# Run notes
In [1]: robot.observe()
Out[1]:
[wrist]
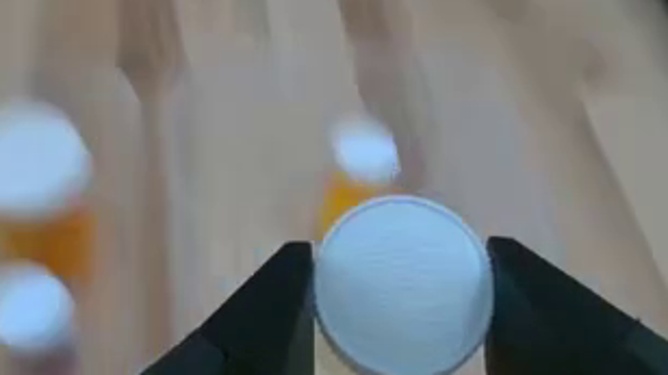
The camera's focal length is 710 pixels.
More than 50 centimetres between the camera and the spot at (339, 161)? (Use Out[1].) no
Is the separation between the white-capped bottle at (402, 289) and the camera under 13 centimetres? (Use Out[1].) yes
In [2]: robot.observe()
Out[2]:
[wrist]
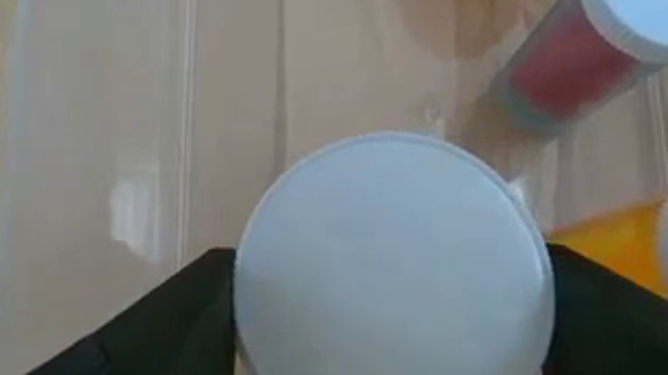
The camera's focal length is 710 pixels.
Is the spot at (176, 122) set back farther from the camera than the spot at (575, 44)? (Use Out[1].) no
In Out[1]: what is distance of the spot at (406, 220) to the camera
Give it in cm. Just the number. 9.9
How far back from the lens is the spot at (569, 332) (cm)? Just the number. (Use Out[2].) 8.9
